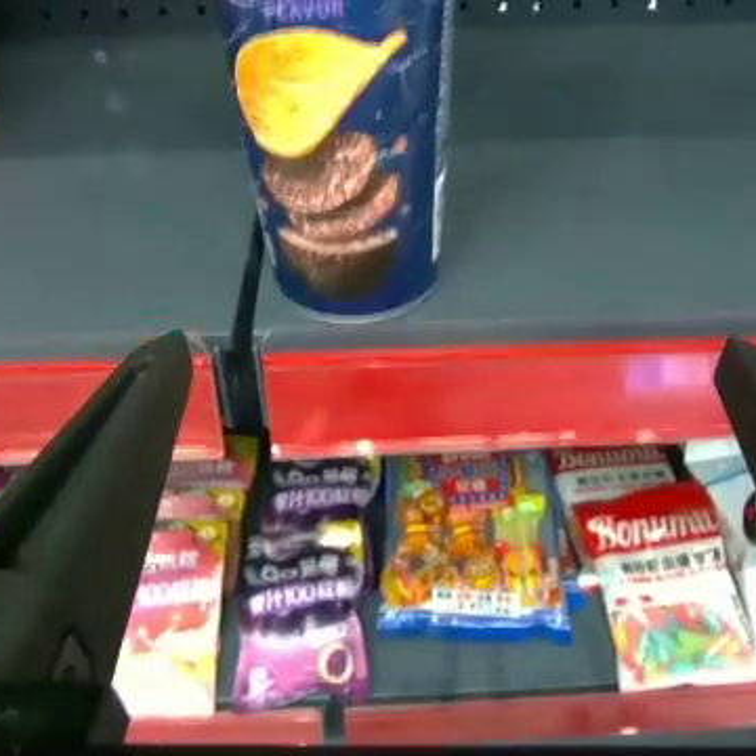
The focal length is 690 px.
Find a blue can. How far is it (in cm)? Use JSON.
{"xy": [339, 61], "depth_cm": 18.8}
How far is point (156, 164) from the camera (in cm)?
33.3
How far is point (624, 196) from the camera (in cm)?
31.0
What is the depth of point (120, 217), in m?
0.31
